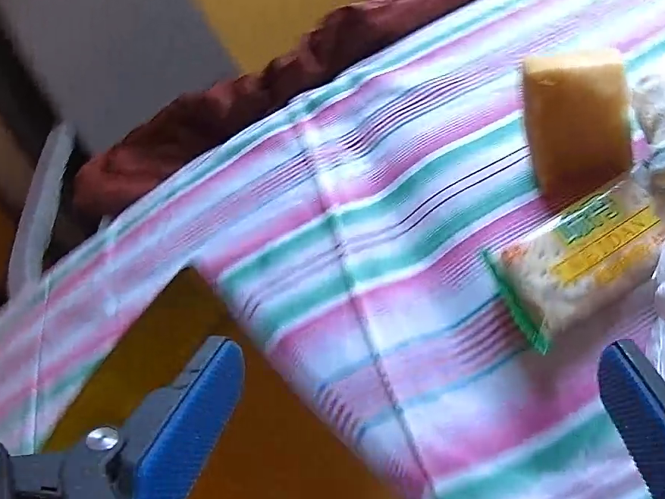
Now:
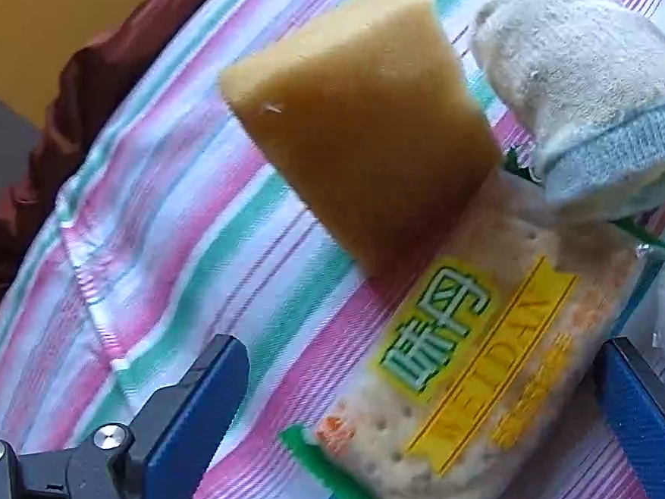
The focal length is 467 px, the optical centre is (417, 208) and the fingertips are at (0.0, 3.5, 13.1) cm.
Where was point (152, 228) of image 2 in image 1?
[389, 137]
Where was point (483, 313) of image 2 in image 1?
[612, 219]
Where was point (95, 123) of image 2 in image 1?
[346, 60]
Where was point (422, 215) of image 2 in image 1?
[580, 169]
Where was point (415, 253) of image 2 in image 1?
[569, 189]
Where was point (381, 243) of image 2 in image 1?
[556, 178]
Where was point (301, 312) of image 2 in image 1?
[495, 203]
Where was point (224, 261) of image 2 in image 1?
[446, 167]
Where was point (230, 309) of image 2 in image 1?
[445, 193]
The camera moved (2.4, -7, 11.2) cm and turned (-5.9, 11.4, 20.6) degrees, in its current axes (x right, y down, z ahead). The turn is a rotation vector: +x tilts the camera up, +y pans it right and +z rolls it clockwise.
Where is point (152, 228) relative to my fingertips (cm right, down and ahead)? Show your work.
In image 1: (389, 137)
Lens distortion: significant, but it mostly cancels in the depth
Corrected for the turn = (389, 137) rotated by (5.9, -11.4, -20.6) degrees = (260, 117)
Shift in y = 117 - 228 = -111 px
Pixels from centre = 117 - 208 = -91 px
Depth = (focal length × move down - pixels from centre × move ahead) / shift = (467 × (-7) - (-91) × 11.2) / (-111) = (-3269 - (-1019.2)) / (-111) = -2249.8 / (-111) = 20.3 cm
Right of the camera ≈ -13.1 cm
Down from the camera ≈ 1.0 cm
From the fingertips = (right, down, depth) - fingertips = (-13.1, 1.0, 20.3) - (0.0, 3.5, 13.1) = (-13.1, -2.5, 7.2) cm
Between the fingers? no
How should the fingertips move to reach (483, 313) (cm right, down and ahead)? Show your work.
In image 1: (612, 219)
Lens distortion: small
Corrected for the turn = (612, 219) rotated by (5.9, -11.4, -20.6) degrees = (497, 122)
Shift in y = 122 - 313 = -191 px
Pixels from centre = 122 - 208 = -86 px
Depth = (focal length × move down - pixels from centre × move ahead) / shift = (467 × (-7) - (-86) × 11.2) / (-191) = (-3269 - (-963.2)) / (-191) = -2305.8 / (-191) = 12.1 cm
Right of the camera = (x - centre x) × depth / focal length = (483 - 417) × 12.1 / 467 = 1.7 cm
Down from the camera = (y - centre y) × depth / focal length = (313 - 208) × 12.1 / 467 = 2.7 cm
From the fingertips = (right, down, depth) - fingertips = (1.7, 2.7, 12.1) - (0.0, 3.5, 13.1) = (1.7, -0.8, -1.0) cm
Between the fingers? yes
